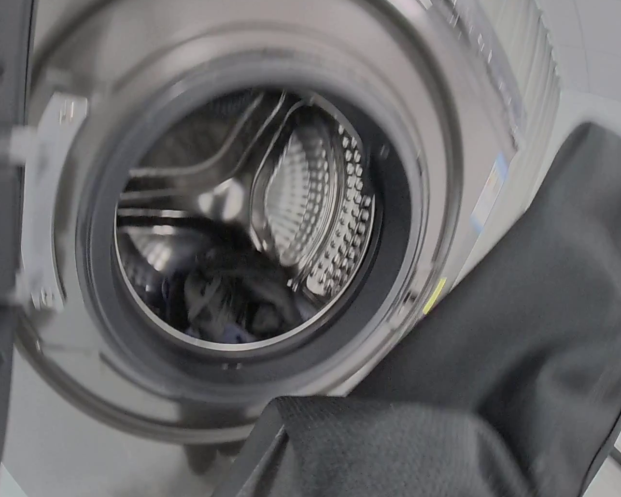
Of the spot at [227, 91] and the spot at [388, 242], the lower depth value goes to the spot at [227, 91].
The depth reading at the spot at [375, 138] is 22.8 cm.
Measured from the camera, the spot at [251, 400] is 24.3 cm away.
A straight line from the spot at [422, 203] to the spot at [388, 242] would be 6.5 cm long.
